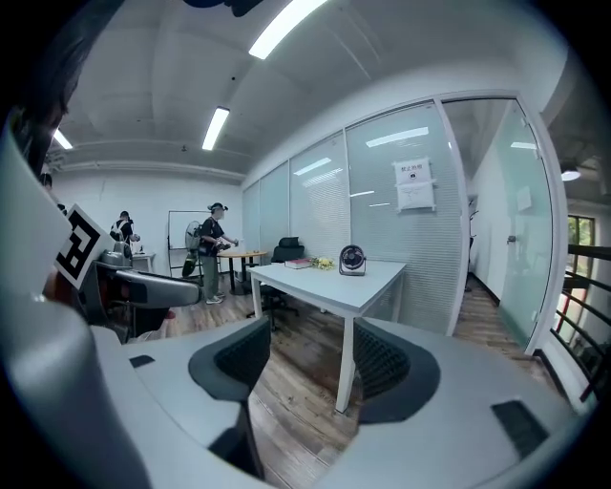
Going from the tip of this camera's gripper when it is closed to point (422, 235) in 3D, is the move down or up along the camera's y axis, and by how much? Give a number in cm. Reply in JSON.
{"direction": "up", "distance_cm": 17.6}

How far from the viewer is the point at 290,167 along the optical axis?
2.305 meters

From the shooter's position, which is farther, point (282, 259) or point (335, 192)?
point (282, 259)

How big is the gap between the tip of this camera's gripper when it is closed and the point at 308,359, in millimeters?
1307

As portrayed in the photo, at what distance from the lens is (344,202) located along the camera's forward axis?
1647mm

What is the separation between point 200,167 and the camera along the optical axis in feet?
8.942

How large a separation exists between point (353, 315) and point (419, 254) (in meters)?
1.068

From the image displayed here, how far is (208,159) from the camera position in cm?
304.1

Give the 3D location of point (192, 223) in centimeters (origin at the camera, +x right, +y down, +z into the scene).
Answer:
(-272.0, -58.9, 283.5)

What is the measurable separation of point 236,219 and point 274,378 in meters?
3.951

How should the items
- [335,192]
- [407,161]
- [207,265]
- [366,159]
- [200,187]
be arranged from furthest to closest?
1. [200,187]
2. [207,265]
3. [335,192]
4. [366,159]
5. [407,161]

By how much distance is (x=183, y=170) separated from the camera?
101.76 inches

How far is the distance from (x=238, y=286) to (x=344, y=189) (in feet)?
9.407

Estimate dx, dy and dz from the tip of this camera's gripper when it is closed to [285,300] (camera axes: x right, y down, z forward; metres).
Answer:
(-0.370, 0.807, 2.224)

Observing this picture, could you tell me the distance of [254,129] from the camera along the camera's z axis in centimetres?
270.8

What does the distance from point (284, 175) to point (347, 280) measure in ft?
7.615

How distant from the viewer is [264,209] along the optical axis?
2950mm

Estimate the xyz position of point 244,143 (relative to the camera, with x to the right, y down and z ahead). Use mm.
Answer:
(-1701, -2822, 3189)

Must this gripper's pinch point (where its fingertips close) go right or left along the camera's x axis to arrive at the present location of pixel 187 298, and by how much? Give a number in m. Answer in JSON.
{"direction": "left", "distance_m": 0.125}

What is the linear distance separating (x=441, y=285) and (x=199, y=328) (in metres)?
2.585

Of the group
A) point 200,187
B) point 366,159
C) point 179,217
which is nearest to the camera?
point 366,159

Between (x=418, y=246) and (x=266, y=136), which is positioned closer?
(x=418, y=246)

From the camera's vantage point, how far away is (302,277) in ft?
2.995

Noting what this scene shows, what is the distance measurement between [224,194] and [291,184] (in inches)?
98.06

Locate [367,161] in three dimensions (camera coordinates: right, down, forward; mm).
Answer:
(649, -966, 1397)

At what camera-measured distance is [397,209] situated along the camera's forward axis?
1.243 meters

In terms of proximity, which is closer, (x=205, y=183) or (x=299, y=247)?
(x=299, y=247)
